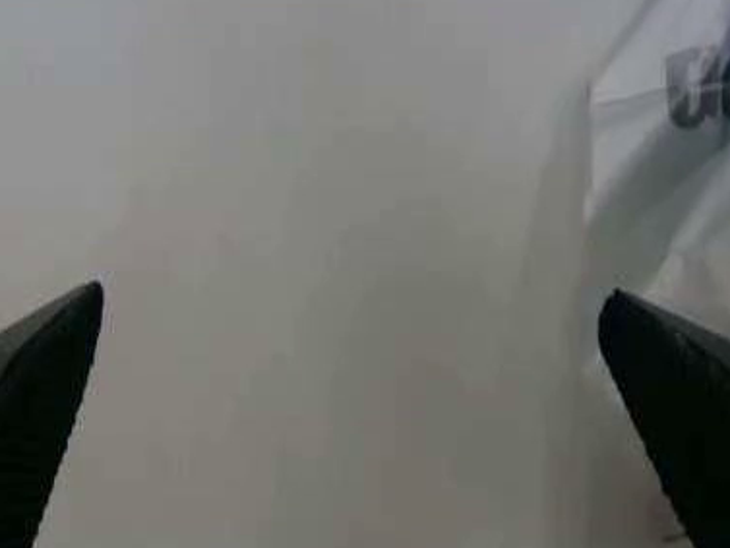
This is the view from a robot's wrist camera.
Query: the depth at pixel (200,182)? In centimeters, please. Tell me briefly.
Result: Roughly 42.4cm from the viewpoint.
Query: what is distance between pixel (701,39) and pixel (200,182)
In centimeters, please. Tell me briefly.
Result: About 31.5cm.
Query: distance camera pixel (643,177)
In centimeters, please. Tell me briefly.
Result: It's roughly 42.6cm from the lens.
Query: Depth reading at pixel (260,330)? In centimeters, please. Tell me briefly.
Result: Roughly 44.6cm.
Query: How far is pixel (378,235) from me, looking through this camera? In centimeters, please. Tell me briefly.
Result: It's 43.8cm away.
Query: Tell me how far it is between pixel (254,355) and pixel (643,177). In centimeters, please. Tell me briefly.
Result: The distance is about 27.4cm.
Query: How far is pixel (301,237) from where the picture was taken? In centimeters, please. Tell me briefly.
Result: 43.5cm.
